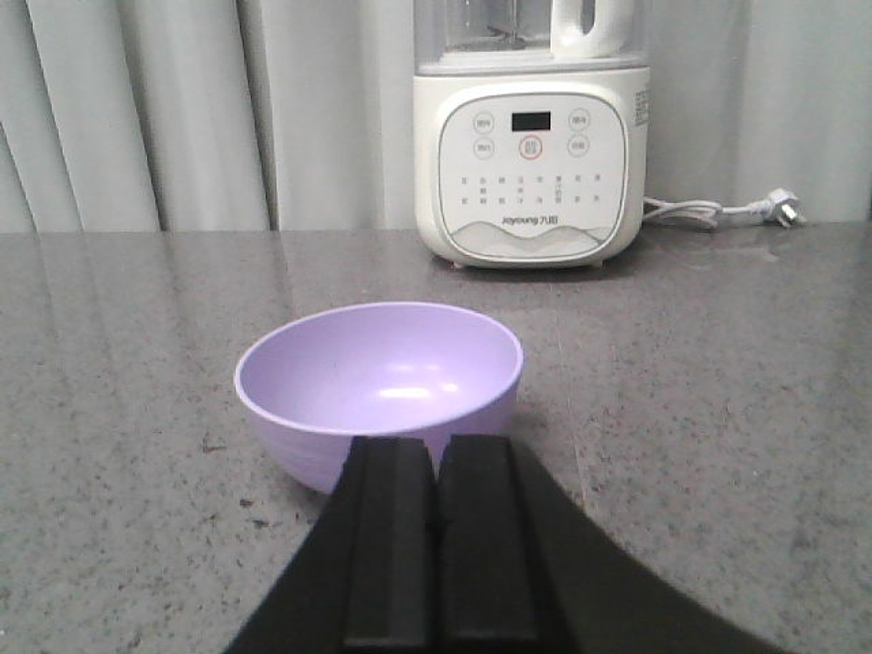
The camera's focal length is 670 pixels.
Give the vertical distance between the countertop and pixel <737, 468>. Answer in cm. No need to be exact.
Around 0 centimeters.

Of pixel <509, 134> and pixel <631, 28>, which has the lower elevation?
Pixel <509, 134>.

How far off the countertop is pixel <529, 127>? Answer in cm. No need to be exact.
Around 13 centimeters.

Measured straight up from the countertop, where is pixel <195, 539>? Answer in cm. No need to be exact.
Around 0 centimeters.

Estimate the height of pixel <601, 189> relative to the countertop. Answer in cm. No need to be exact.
Around 8 centimeters.

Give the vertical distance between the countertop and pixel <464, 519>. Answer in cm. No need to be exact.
Around 14 centimeters.

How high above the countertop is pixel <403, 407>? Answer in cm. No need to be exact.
Around 2 centimeters.

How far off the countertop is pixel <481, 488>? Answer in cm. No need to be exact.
Around 14 centimeters.

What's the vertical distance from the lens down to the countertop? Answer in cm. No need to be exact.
Around 20 centimeters.

